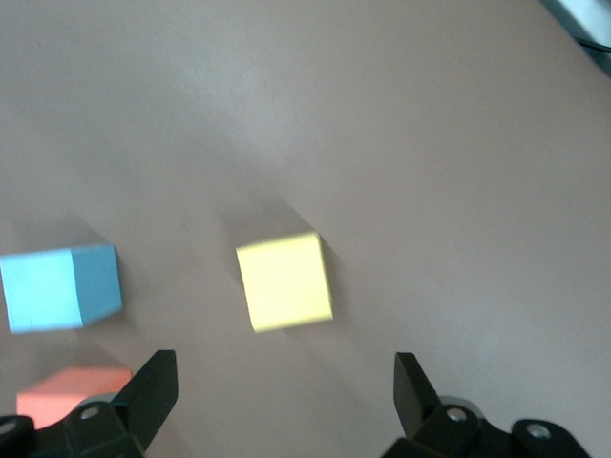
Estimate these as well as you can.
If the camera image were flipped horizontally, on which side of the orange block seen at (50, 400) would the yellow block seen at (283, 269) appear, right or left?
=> left
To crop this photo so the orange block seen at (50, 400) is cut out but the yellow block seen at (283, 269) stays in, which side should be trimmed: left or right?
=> left
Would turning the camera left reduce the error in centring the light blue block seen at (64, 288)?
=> yes
